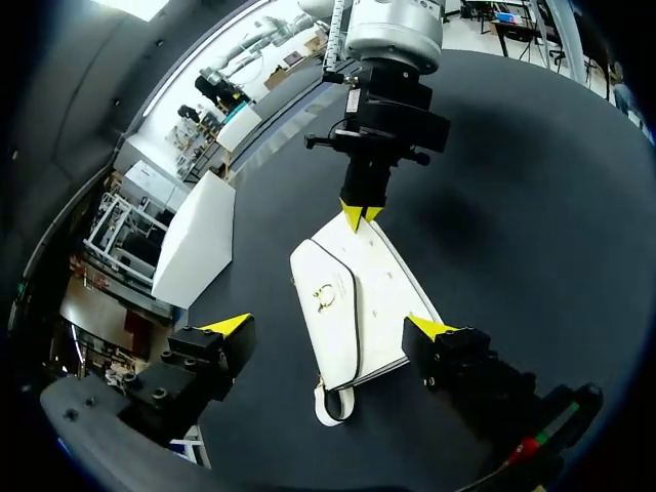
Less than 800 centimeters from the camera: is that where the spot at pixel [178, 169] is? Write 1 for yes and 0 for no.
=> 1
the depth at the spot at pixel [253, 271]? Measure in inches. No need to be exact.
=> 18
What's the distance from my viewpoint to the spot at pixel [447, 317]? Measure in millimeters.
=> 205
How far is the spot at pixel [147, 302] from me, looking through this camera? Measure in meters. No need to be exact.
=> 2.39
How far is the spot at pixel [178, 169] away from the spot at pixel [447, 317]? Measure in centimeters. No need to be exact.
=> 556
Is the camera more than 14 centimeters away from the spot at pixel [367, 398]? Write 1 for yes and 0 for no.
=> 1
